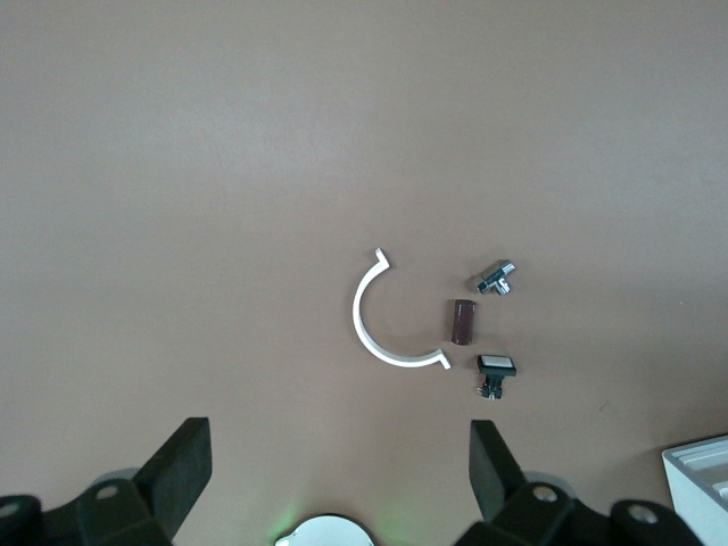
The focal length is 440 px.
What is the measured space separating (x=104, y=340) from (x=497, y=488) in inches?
28.50

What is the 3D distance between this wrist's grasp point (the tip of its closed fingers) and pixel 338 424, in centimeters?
55.1

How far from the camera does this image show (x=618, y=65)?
22.47 inches

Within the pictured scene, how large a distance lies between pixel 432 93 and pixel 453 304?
0.960ft

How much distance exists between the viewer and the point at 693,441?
2.157 feet

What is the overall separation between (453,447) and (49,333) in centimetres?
65.8

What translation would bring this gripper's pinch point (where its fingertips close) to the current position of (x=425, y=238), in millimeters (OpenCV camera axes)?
(93, -118, 462)

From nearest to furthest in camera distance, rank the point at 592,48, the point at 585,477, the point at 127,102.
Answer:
the point at 592,48, the point at 127,102, the point at 585,477

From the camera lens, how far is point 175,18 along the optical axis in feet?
1.948

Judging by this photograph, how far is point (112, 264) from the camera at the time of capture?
0.662 meters

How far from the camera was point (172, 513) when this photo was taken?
124 millimetres

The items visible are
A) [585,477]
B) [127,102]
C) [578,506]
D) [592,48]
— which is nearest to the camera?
[578,506]

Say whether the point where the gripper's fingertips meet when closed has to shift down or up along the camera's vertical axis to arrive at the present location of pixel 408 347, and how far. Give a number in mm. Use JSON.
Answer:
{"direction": "down", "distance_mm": 41}

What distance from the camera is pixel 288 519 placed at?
0.724 m

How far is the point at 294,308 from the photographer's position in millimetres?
657

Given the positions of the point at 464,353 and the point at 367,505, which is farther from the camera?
the point at 367,505

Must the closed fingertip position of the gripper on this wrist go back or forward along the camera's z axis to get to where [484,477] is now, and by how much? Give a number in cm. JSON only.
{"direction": "back", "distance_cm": 3.3}

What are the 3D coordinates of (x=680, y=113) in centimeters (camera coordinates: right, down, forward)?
(41.3, -21.8, 57.7)

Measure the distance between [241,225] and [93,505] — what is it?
56.5 cm

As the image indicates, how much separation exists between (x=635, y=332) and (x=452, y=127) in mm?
395

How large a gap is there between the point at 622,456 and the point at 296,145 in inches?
26.53

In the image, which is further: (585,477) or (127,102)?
(585,477)

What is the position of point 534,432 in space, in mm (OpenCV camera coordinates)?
(254, 237, 670)

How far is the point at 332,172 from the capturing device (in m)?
0.618

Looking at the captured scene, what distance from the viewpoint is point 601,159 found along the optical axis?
593 millimetres

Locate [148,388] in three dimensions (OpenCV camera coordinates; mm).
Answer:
(-348, 176, 696)

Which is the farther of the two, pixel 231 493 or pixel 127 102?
pixel 231 493
